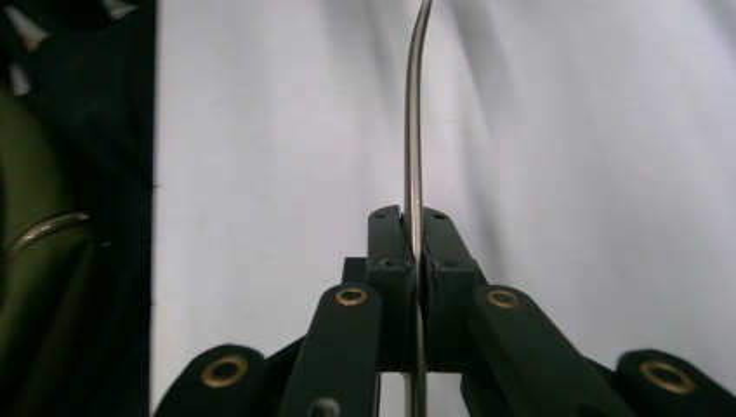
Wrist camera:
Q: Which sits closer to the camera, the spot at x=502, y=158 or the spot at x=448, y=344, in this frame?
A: spot at x=448, y=344
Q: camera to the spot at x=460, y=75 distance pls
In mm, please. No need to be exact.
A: 151
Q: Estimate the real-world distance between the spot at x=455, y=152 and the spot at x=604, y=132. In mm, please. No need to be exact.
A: 52
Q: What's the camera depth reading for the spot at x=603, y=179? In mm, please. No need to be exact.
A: 127
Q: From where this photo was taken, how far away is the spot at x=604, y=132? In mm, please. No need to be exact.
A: 132
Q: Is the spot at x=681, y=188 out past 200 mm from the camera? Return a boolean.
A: False
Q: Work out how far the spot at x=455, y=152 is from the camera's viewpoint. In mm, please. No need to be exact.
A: 141
